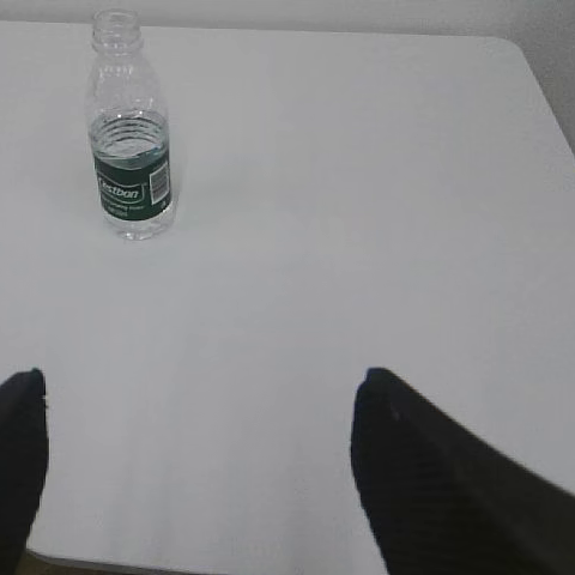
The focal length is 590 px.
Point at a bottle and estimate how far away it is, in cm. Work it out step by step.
Location: (129, 131)
Edge pixels: (88, 127), (168, 121)
Size in pixels = √((168 - 88)² + (127 - 121)²) = 80 px
Real size ≈ 5.7 cm
Distance from the camera = focal length · real size / size in pixels = 590 · 5.7 / 80 = 42.0 cm
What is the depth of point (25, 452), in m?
0.10
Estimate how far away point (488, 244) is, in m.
0.47
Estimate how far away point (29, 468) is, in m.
0.11
